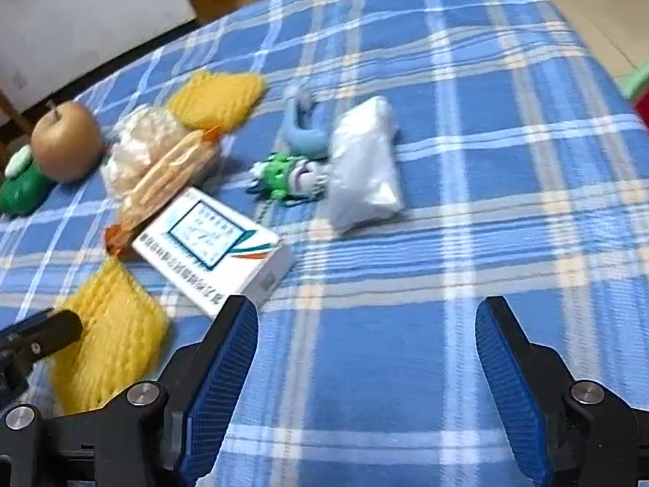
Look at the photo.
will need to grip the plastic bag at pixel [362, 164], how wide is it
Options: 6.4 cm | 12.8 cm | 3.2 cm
3.2 cm
